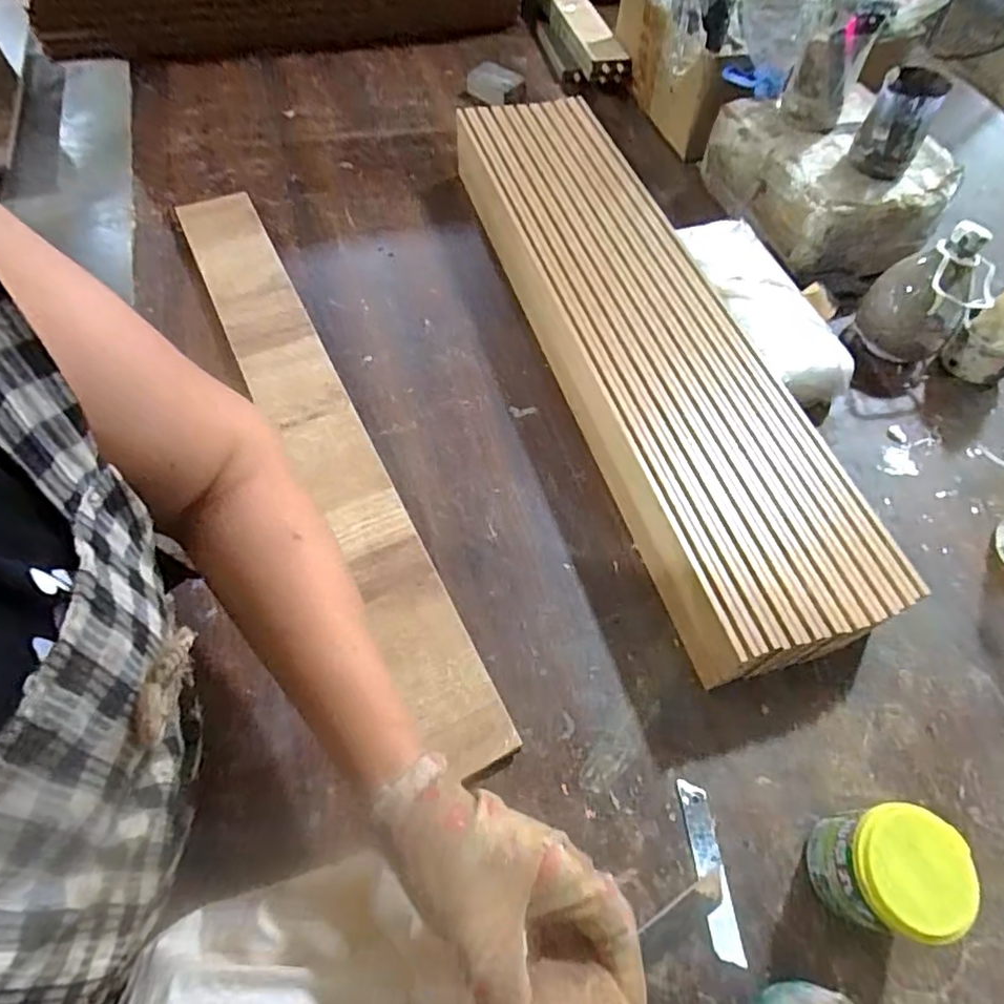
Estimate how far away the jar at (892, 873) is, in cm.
36.3
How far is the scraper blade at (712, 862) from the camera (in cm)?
39.6
